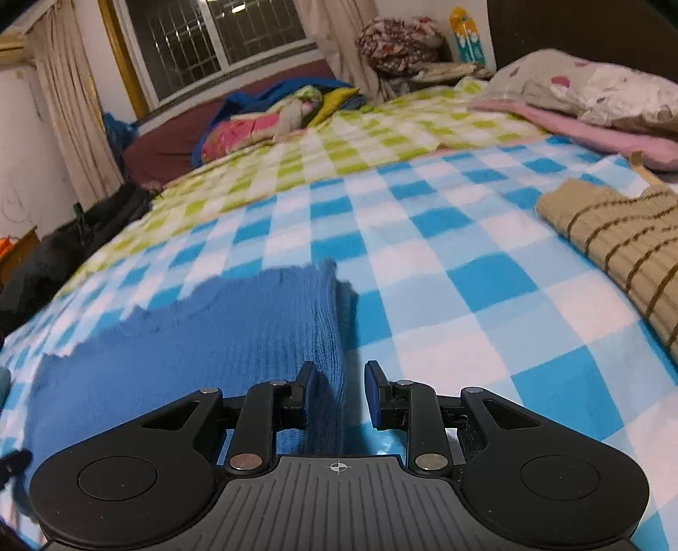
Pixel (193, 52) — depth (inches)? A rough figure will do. 65 in
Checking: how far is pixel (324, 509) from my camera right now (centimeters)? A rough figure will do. 4 cm
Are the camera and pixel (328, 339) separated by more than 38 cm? nope
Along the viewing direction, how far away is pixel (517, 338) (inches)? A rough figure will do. 7 in
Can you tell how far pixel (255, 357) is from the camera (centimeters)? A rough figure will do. 18 cm
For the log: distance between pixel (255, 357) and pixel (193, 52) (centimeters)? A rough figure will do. 257 cm
